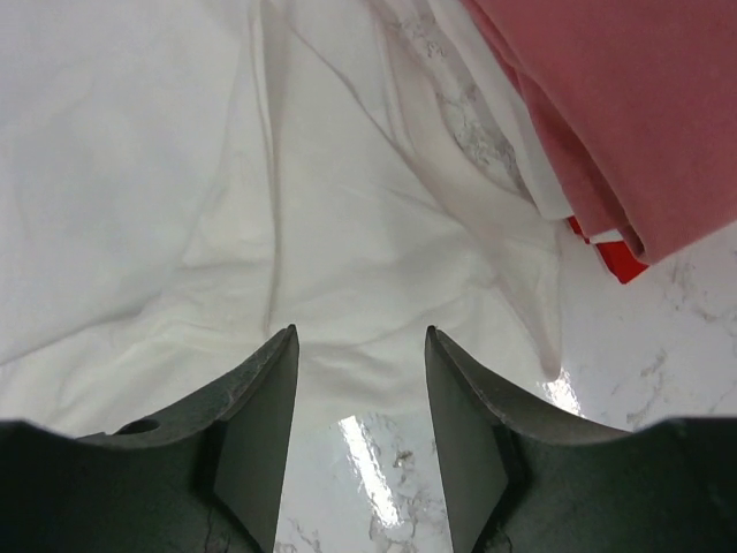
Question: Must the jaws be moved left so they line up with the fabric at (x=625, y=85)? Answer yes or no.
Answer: No.

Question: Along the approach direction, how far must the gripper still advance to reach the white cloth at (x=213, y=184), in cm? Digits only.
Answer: 13.2

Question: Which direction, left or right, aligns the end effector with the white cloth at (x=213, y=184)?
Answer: left

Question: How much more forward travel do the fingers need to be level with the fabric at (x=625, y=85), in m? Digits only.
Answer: 0.062

